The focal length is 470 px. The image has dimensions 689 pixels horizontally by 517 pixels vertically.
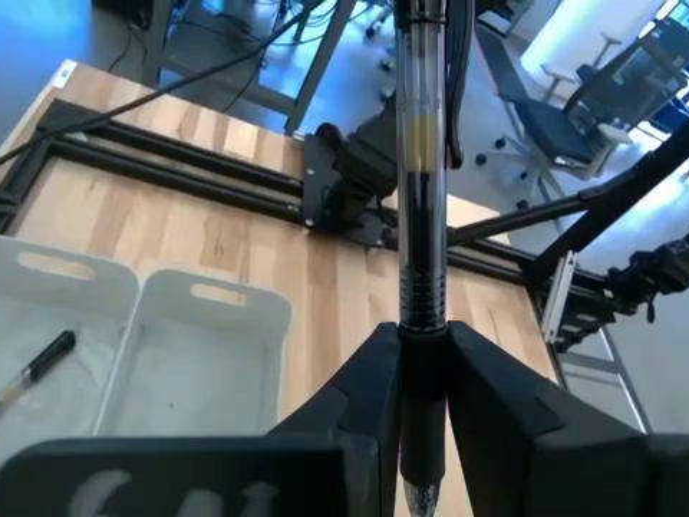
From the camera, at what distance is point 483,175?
2.761 m

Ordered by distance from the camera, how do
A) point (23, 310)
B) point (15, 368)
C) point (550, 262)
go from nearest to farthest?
point (15, 368) → point (23, 310) → point (550, 262)

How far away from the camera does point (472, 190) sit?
260.3 cm

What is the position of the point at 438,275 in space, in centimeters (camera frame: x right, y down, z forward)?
(1.8, 0.3, 8.7)

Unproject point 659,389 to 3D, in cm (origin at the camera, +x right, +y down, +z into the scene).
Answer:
(157.6, 65.7, 219.3)

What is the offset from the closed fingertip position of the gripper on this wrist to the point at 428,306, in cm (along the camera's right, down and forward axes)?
(-0.2, -1.1, -1.9)

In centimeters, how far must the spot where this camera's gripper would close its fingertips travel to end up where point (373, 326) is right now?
49.7

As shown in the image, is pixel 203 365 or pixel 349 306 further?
pixel 349 306

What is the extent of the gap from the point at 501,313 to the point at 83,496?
74.0cm

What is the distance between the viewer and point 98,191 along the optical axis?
0.551 meters

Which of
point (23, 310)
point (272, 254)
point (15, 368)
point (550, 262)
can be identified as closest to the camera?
point (15, 368)

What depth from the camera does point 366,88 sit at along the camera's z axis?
2891 millimetres

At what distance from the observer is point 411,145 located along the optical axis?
8.0 cm

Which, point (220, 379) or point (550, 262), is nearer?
point (220, 379)

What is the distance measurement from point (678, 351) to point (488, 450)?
10.110 feet

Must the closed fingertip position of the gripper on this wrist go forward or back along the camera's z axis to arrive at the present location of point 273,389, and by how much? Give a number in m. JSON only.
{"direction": "forward", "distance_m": 0.341}

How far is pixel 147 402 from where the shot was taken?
43.1cm

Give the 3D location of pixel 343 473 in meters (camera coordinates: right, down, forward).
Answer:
(0.000, 0.017, 0.036)

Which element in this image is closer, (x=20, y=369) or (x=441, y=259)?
(x=441, y=259)

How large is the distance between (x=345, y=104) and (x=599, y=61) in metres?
2.346

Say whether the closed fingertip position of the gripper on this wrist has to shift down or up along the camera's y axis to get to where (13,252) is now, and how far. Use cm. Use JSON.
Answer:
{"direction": "up", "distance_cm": 2.5}

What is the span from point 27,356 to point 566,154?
8.665ft

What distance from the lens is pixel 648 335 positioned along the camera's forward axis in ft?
8.038

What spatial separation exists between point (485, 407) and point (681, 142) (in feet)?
2.205

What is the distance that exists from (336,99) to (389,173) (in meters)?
2.227

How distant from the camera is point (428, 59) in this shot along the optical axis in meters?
0.075

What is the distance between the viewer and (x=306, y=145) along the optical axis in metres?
0.739
